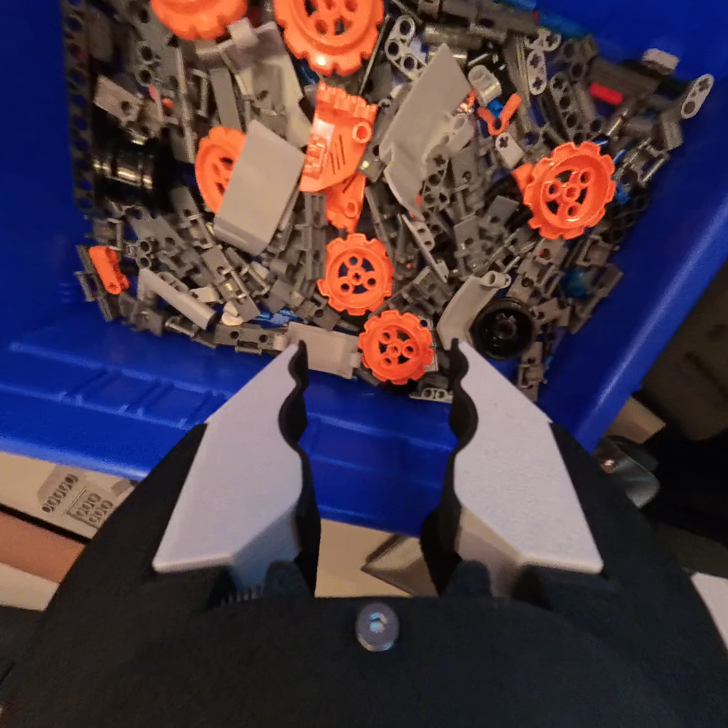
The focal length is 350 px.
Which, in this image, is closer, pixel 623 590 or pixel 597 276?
pixel 623 590

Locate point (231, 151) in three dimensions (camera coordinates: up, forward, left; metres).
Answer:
(0.088, 0.155, 0.054)

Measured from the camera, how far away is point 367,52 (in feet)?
0.479

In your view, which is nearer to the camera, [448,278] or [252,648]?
[252,648]

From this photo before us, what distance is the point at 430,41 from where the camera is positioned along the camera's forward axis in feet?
0.497

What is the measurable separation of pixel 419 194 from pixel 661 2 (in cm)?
10.1

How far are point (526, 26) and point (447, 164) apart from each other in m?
0.056

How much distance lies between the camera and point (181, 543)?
6.4cm

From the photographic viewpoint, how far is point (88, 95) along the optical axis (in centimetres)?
16.1

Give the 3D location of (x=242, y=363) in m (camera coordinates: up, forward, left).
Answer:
(0.000, 0.201, 0.067)

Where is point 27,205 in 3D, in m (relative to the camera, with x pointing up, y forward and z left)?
(0.065, 0.158, 0.139)

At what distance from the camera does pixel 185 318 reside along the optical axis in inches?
8.00

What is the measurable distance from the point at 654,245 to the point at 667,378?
86 mm

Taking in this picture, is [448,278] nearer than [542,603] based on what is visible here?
No

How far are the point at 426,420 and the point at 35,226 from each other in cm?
20.5

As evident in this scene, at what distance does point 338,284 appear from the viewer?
186 millimetres

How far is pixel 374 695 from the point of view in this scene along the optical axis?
0.134 feet

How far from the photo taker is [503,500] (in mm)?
68

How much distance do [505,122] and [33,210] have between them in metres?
0.206

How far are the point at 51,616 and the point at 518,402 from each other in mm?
103

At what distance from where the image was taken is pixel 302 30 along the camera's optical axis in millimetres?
140
